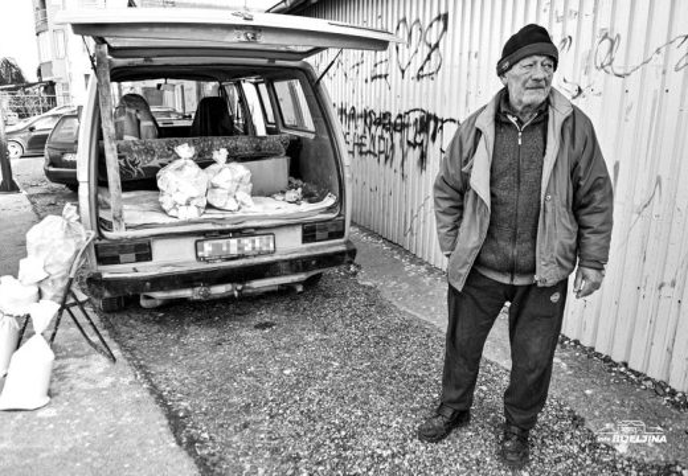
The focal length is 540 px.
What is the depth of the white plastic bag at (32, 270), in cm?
343.4
